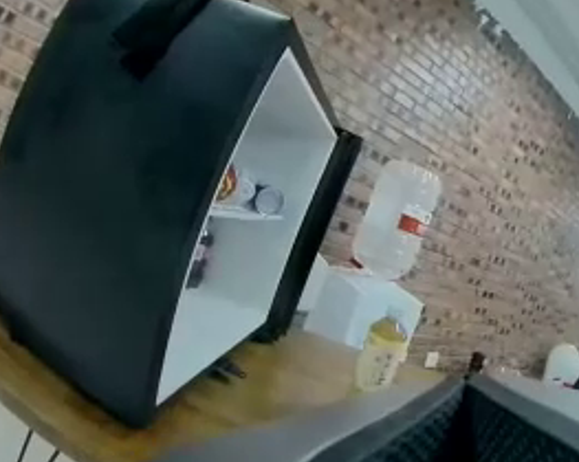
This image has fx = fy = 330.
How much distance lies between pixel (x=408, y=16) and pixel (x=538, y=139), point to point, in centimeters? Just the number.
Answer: 129.8
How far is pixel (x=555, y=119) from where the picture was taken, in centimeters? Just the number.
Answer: 181.2
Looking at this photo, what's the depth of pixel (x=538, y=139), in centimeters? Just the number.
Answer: 180.1
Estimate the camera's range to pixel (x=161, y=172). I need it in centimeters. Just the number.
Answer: 37.1
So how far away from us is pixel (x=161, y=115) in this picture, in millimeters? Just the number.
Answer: 370
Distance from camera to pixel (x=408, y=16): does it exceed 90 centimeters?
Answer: yep
